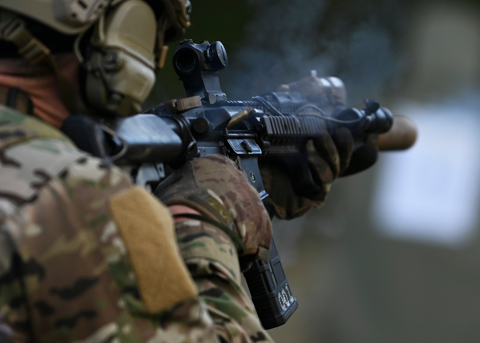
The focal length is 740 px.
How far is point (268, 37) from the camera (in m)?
1.740
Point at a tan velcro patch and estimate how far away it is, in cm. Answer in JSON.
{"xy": [152, 249], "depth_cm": 83.0}
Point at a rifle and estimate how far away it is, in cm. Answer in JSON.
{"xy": [234, 142], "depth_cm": 124.6}
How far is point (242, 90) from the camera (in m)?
1.644
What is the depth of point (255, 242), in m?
1.071
